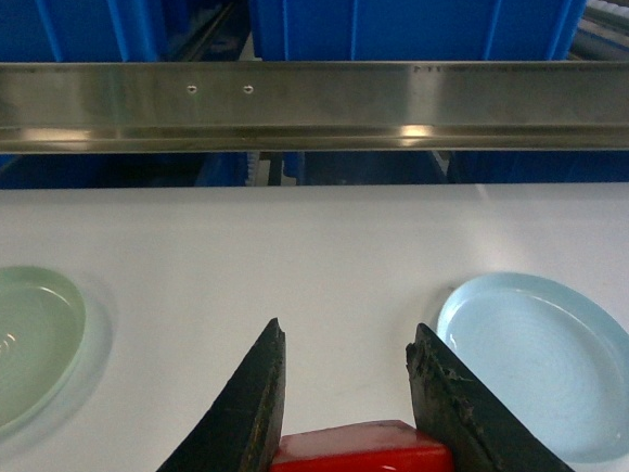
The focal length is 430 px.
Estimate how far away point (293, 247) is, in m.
0.510
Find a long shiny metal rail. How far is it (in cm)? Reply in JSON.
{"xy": [299, 106], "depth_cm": 42.8}
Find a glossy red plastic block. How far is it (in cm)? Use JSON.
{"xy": [362, 458], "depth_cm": 7.1}
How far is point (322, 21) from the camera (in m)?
0.386
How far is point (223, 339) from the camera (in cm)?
41.9
